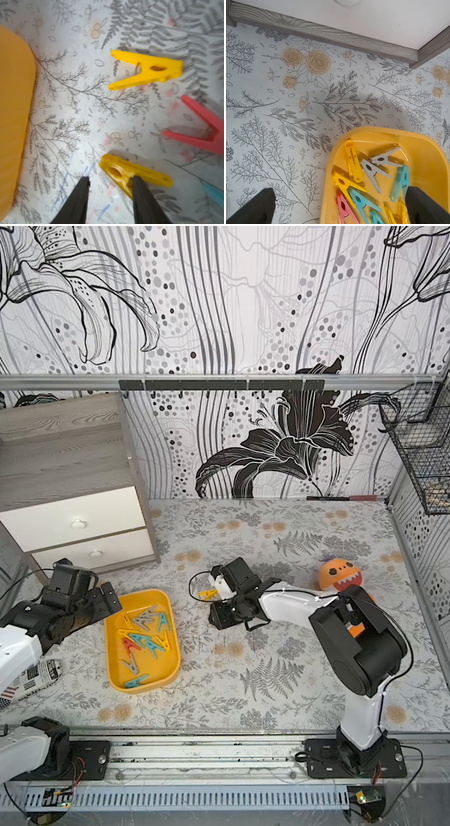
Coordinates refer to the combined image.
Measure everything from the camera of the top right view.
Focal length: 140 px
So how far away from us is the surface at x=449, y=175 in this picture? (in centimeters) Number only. 18.6
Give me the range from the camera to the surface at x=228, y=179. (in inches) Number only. 7.4
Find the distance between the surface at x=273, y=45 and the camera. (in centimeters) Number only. 22.3
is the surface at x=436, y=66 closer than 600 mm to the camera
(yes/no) Yes.
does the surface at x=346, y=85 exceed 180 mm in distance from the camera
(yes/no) Yes.
